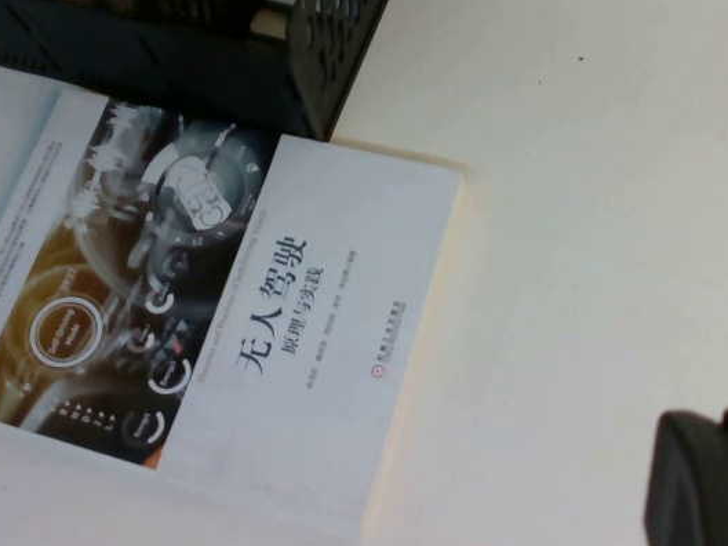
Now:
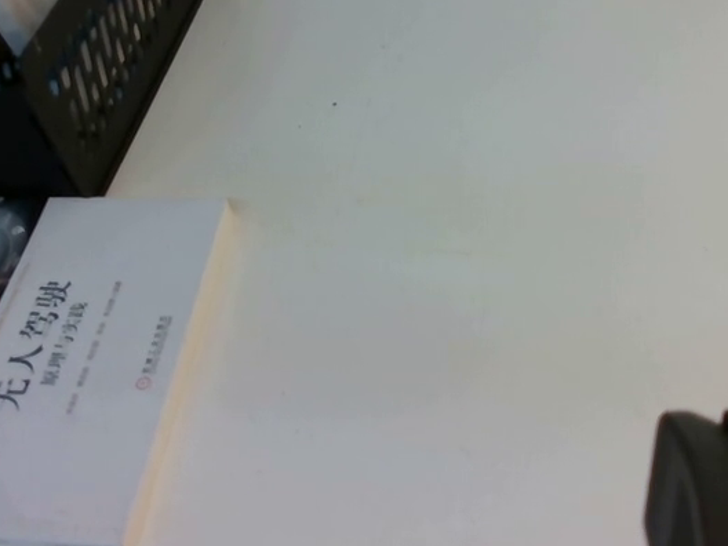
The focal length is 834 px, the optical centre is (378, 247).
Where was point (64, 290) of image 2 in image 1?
[300, 249]
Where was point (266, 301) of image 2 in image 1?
[497, 297]
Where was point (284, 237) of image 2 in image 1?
[519, 224]
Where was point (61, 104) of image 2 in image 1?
[312, 54]
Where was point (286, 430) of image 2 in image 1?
[511, 445]
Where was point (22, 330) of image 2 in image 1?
[262, 286]
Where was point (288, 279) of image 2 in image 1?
[521, 275]
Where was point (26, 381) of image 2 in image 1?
[268, 344]
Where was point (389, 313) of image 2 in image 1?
[623, 337]
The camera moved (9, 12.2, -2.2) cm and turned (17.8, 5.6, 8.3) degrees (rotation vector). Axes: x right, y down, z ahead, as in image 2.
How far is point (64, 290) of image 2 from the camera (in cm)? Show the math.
In image 1: (300, 249)
Lens distortion: small
With the camera's turn undone = (300, 249) rotated by (-17.8, -5.6, -8.3) degrees = (231, 537)
Shift in y = 537 − 290 = 247 px
Pixels from centre = 537 − 247 = 290 px
Depth = (focal length × move down − pixels from centre × move ahead) ÷ shift = (834 × 12.2 − 290 × (-2.2)) ÷ 247 = (10174.8 − (-638)) ÷ 247 = 10812.8 ÷ 247 = 43.8 cm
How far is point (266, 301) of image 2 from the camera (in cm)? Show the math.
In image 1: (497, 297)
Lens distortion: small
With the camera's turn undone = (497, 297) rotated by (-17.8, -5.6, -8.3) degrees = (445, 555)
Shift in y = 555 − 301 = 254 px
Pixels from centre = 555 − 247 = 308 px
Depth = (focal length × move down − pixels from centre × move ahead) ÷ shift = (834 × 12.2 − 308 × (-2.2)) ÷ 254 = (10174.8 − (-677.6)) ÷ 254 = 10852.4 ÷ 254 = 42.7 cm
